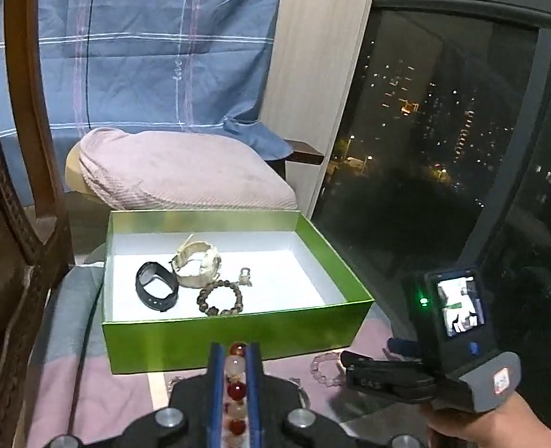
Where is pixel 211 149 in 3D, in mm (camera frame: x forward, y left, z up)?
(686, 129, 157)

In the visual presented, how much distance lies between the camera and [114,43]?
0.829 m

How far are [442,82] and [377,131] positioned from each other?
0.338 metres

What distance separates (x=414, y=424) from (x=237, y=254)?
0.333 m

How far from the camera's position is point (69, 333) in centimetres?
26.6

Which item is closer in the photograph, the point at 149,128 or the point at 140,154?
the point at 140,154

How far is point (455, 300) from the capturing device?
0.235 meters

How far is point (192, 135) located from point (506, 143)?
0.769 m

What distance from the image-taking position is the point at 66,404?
20.4 cm

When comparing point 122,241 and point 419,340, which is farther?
point 122,241

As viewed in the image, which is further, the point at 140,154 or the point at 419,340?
the point at 140,154

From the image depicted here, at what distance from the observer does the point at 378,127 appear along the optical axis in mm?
1168

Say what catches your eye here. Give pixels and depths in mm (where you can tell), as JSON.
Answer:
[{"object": "pillow", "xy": [177, 169], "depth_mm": 542}, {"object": "green box", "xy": [232, 335], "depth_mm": 295}, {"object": "bead bracelet", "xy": [235, 396]}, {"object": "cream watch", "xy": [196, 261], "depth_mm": 433}, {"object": "brown bracelet", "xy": [222, 299]}, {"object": "black watch", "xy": [152, 286], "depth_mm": 392}]

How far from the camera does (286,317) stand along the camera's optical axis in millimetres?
309

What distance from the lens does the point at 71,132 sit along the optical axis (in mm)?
773

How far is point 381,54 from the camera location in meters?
1.125

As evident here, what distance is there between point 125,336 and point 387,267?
989 mm

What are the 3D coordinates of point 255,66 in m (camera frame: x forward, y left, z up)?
(1.029, 0.050, 0.520)
